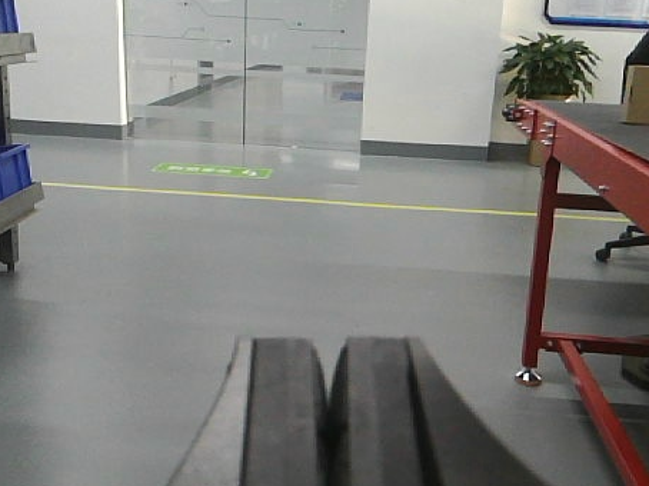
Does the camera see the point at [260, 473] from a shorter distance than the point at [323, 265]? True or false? true
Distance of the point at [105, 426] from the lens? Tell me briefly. Depth: 175 cm.
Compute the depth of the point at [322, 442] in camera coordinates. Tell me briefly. About 9 cm.
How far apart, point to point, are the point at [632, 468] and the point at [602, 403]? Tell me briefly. About 26 cm apart.
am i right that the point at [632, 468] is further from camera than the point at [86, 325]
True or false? false
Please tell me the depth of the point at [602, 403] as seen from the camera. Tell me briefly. Close to 170 cm.
